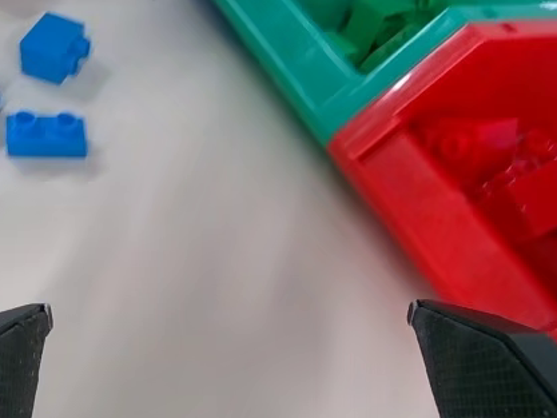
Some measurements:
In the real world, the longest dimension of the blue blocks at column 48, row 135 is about 3.1 cm.
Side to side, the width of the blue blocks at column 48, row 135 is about 1.9 cm.
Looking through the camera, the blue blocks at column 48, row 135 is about 21.5 cm away.
